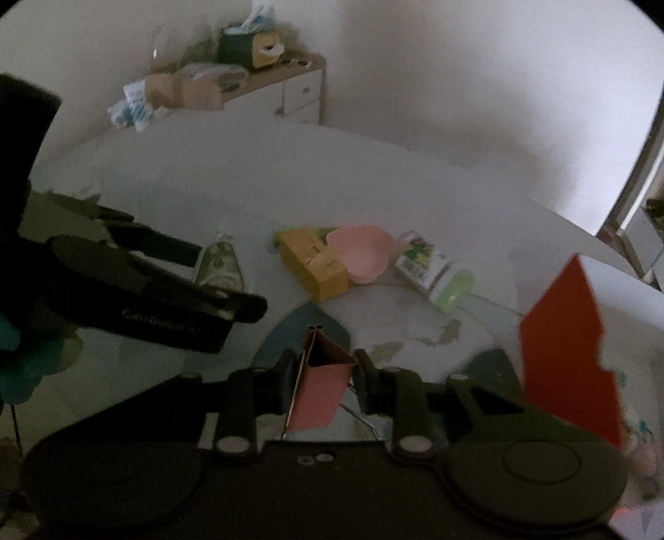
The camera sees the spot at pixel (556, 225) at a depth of 0.42 m.
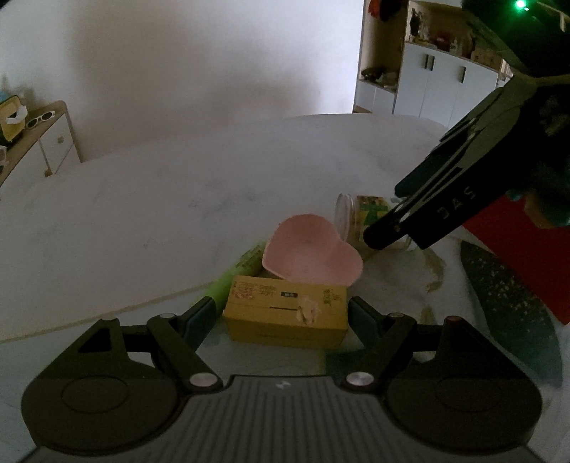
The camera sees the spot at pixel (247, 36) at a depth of 0.80 m.
